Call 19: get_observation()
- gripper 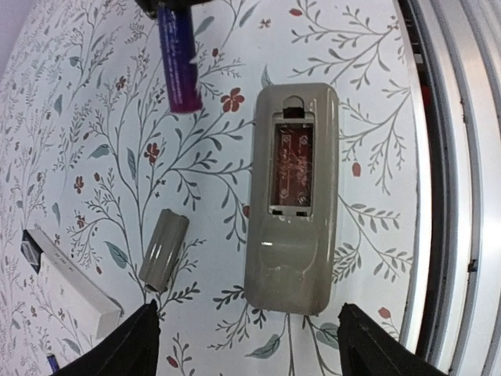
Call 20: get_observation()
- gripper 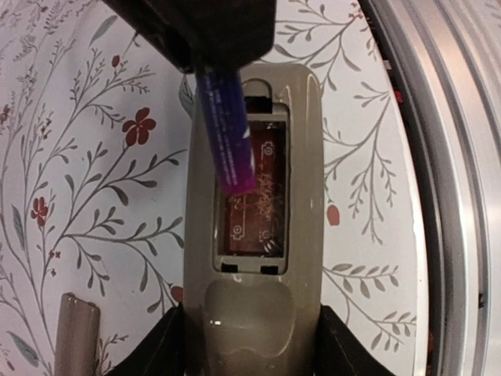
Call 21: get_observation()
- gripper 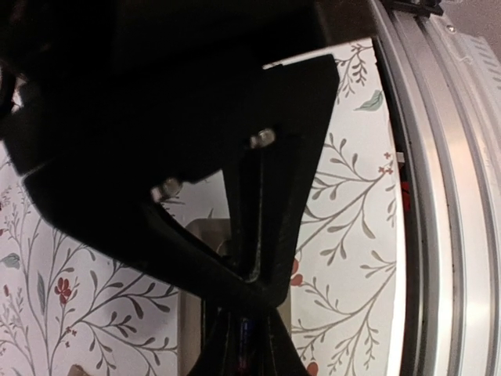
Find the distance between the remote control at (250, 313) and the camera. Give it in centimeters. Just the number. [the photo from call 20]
7.8
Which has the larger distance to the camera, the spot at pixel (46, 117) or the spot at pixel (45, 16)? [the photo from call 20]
spot at pixel (45, 16)
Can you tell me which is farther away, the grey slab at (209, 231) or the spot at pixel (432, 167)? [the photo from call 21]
spot at pixel (432, 167)
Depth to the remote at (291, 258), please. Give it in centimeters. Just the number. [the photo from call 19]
13.2
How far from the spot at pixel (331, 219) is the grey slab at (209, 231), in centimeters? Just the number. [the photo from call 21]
6.1
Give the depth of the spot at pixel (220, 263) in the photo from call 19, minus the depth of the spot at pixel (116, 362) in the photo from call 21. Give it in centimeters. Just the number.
5.8
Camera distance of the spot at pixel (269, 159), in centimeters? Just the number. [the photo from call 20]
9.3
